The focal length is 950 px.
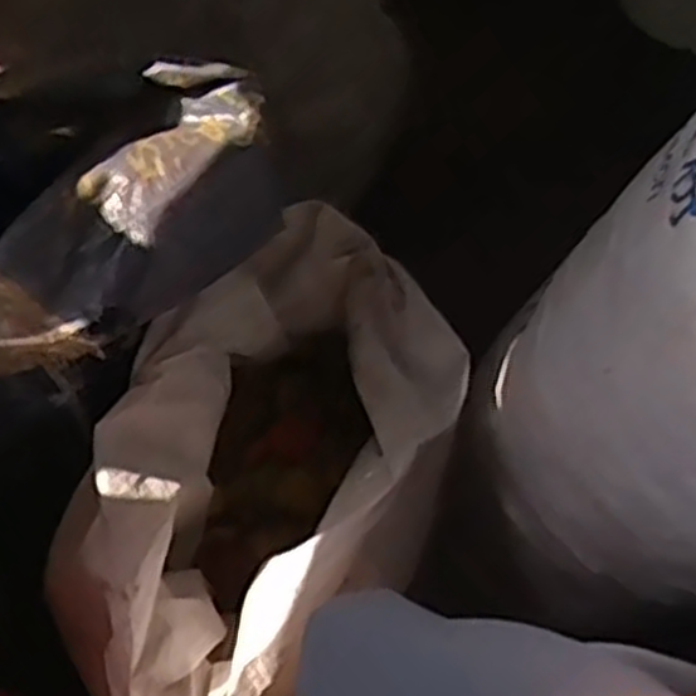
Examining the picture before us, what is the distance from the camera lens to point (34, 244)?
55.8 centimetres

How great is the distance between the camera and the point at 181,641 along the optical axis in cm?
59.1

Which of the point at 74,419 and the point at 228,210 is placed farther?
the point at 74,419

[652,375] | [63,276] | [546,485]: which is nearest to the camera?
[652,375]

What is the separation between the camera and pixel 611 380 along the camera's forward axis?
1.737 ft

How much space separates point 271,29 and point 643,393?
446 mm

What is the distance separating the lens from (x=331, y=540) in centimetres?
57.2

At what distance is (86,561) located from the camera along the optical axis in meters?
0.589

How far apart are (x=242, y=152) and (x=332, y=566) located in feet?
0.841

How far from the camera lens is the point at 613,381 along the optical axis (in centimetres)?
52.6

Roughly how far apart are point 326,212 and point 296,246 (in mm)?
35

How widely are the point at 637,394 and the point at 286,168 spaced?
1.473 ft

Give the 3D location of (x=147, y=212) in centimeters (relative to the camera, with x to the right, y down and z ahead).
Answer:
(-11.8, -8.0, 55.6)

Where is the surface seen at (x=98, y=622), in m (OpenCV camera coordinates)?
(-0.151, 0.166, 0.571)

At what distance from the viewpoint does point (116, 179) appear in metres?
0.565

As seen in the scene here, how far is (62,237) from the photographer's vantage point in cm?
55.9

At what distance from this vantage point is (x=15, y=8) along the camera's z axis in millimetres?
703

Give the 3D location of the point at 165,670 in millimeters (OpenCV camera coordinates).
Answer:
(-111, 196, 575)

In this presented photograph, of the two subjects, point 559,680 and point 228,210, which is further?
point 228,210

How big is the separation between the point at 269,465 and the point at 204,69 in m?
0.355

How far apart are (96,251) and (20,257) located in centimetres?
4.6

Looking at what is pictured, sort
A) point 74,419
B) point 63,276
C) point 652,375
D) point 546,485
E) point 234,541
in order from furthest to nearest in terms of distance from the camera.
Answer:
point 234,541, point 74,419, point 546,485, point 63,276, point 652,375

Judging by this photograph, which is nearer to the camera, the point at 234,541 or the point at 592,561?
the point at 592,561
